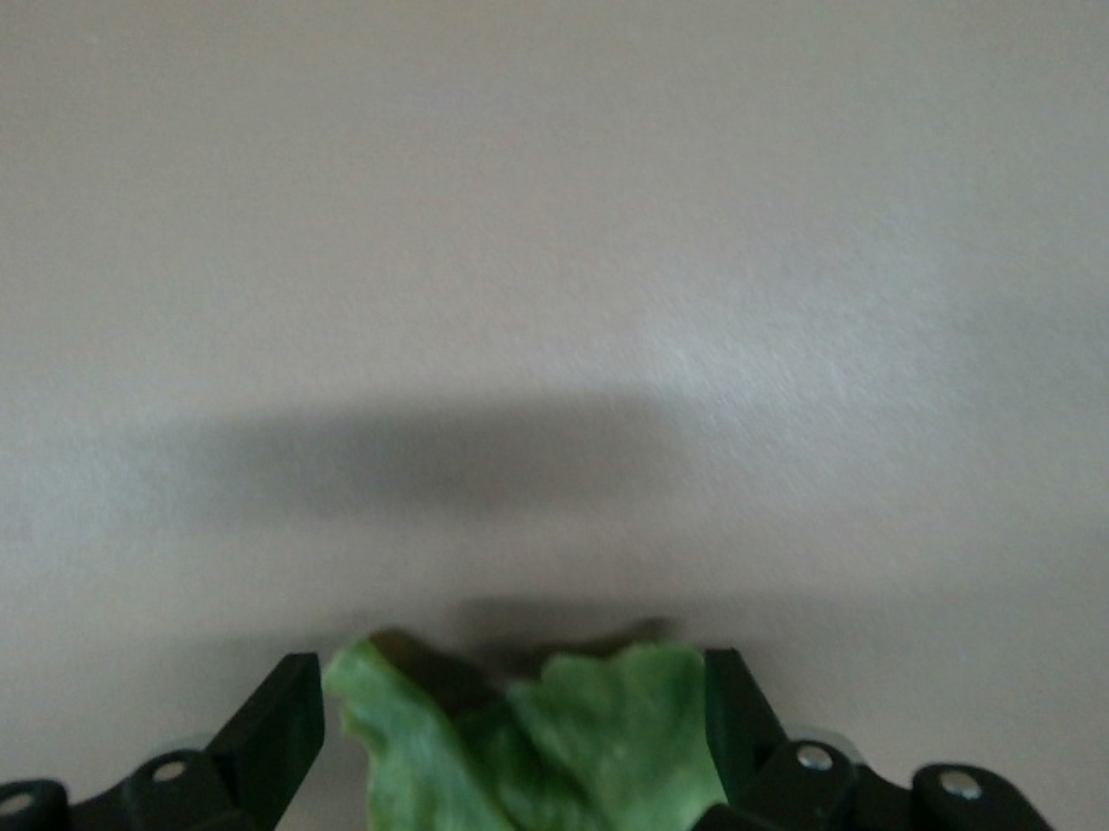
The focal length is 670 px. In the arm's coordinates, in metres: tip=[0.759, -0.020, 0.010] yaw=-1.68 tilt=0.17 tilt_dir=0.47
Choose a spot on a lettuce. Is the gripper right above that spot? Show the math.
Lettuce: pixel (595, 745)
Spot straight below the gripper: (521, 647)
Offset right in the image ≈ 0.019 m
Offset up in the image ≈ -0.023 m
Image right, in the arm's axes = (cos(yaw), sin(yaw)) = (cos(-1.68), sin(-1.68)) = (-0.109, -0.994)
Image up, in the arm's axes = (-sin(yaw), cos(yaw)) = (0.994, -0.109)
Move = offset right * image right + offset up * image up = 0.019 * (-0.109, -0.994) + (-0.023) * (0.994, -0.109) = (-0.025, -0.016) m
Goal = tip + move = (0.759, -0.020) + (-0.025, -0.016) = (0.734, -0.036) m
Distance to move = sqrt((-0.025)^2 + (-0.016)^2) = 0.030 m
Lined up (within 0.02 m)? 0.030 >= 0.02, so no
